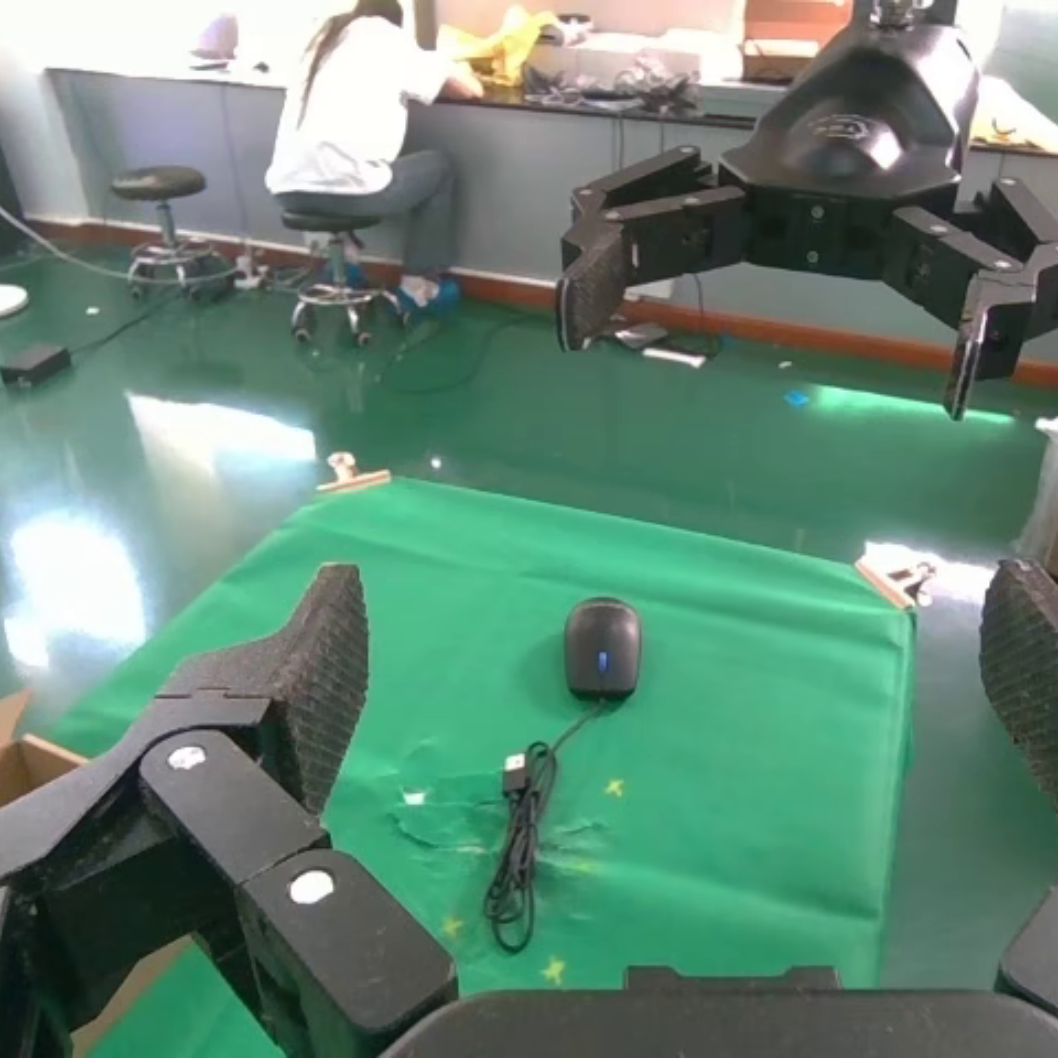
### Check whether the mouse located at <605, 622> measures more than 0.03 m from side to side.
yes

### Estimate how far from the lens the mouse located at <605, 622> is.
746 mm

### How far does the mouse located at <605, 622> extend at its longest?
81 mm

